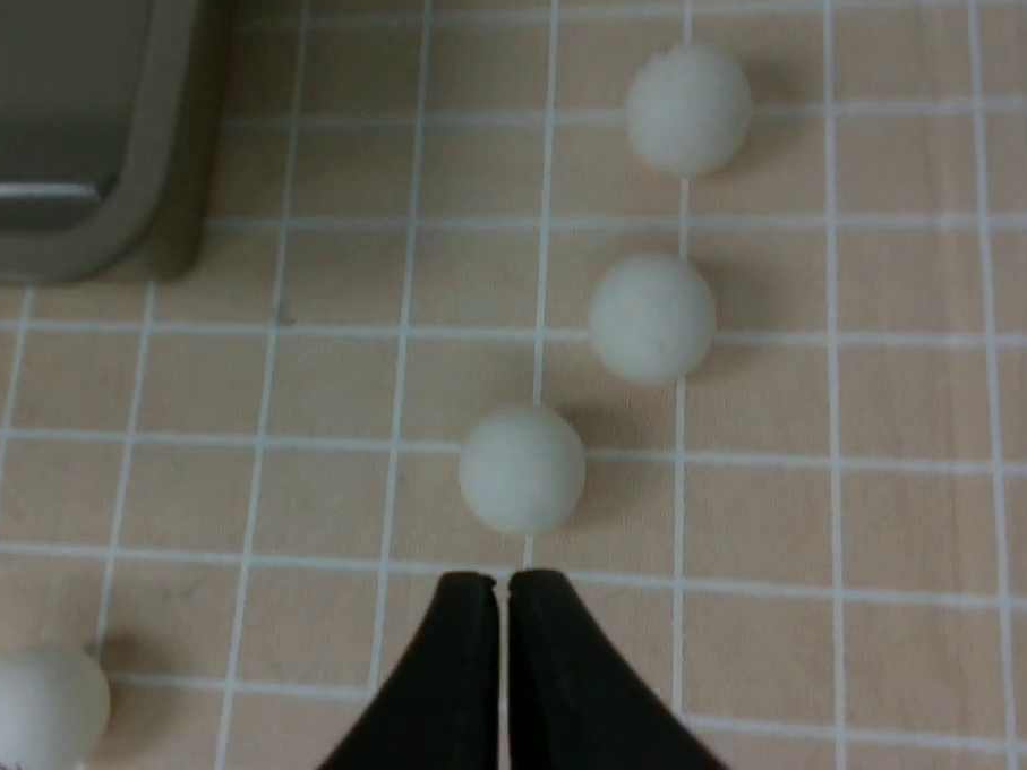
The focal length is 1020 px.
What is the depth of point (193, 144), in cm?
35.0
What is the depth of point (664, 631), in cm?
32.3
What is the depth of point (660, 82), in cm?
32.9
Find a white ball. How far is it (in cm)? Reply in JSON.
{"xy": [686, 105], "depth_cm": 32.5}
